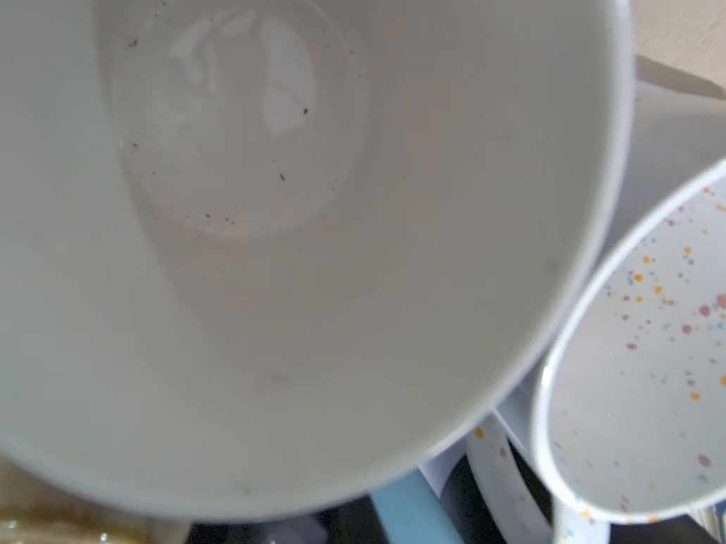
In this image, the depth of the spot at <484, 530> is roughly 18.9 cm.
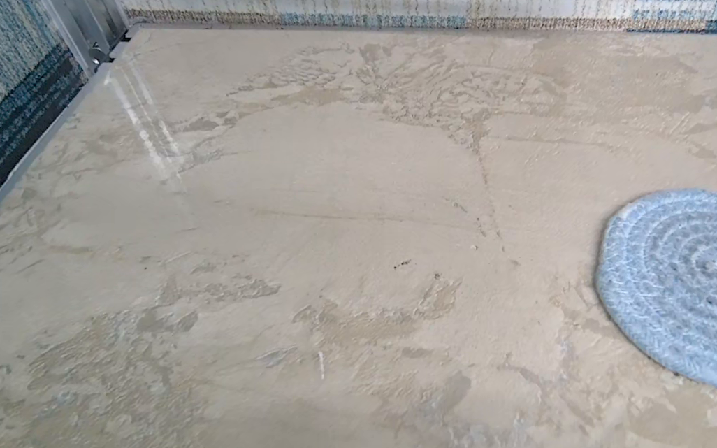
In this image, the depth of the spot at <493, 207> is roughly 24.1 cm.
